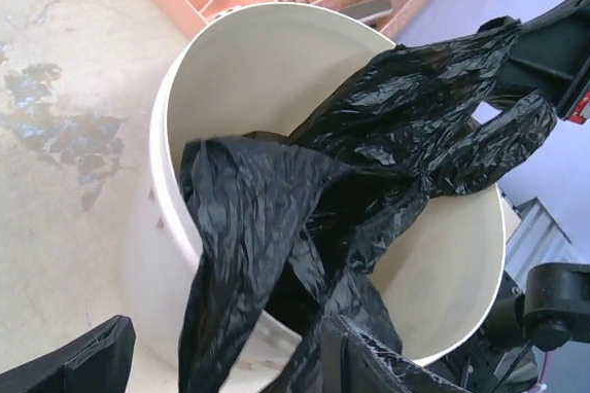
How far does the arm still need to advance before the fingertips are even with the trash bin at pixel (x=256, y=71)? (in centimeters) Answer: 22.0 cm.
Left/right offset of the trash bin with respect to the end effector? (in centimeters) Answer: Right by 0.9 cm.
